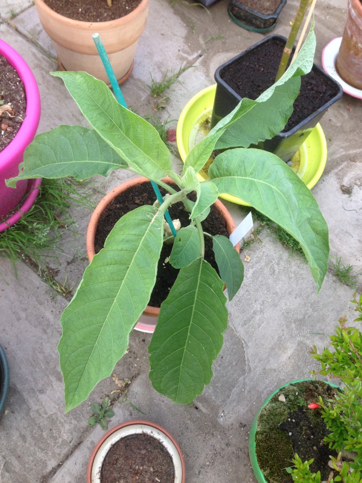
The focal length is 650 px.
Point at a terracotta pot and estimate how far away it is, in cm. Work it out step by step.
Pixel: (91, 232)
Opposite edges: (126, 181), (154, 331)
Span in pixels = √((154 - 126)² + (331 - 181)²) = 153 px
Actual span ≈ 26.3 cm
Distance = focal length · actual span / span in pixels = 650 · 26.3 / 153 = 111.7 cm
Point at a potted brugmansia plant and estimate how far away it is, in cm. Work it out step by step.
Pixel: (143, 234)
Opposite edges: (68, 409), (309, 35)
Span in pixels = √((309 - 68)² + (409 - 35)²) = 445 px
Actual span ≈ 56.7 cm
Distance = focal length · actual span / span in pixels = 650 · 56.7 / 445 = 82.8 cm
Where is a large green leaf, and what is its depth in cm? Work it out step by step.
Pixel: (108, 303)
Opposite edges: (67, 410), (150, 207)
Span in pixels = √((150 - 67)² + (410 - 207)²) = 219 px
Actual span ≈ 26.9 cm
Distance = focal length · actual span / span in pixels = 650 · 26.9 / 219 = 79.8 cm
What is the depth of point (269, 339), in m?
1.306
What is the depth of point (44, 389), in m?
1.219
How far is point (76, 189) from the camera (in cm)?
139.5
